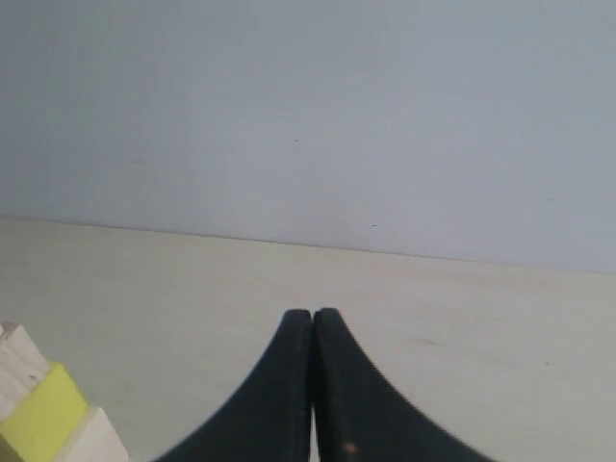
distance the surface at 532,146 and the yellow cube @ 43,409 About 49.6 cm.
Depth to the surface at 340,54, please. About 49.5 cm.
Where along the depth axis is the yellow cube @ 43,409, counting from the camera? About 34.1 cm.
What's the depth of the surface at 435,385 in this frame? About 47.4 cm.
Work out how far the surface at 568,312 is from the camera's viewpoint. About 53.6 cm.
Estimate the distance from the camera to the surface at 271,295. About 59.9 cm.
Of the surface at 376,44 and the surface at 361,312, which lies nearer to the camera? The surface at 376,44.
From the camera, how far is the surface at 532,146? About 49.6 cm.
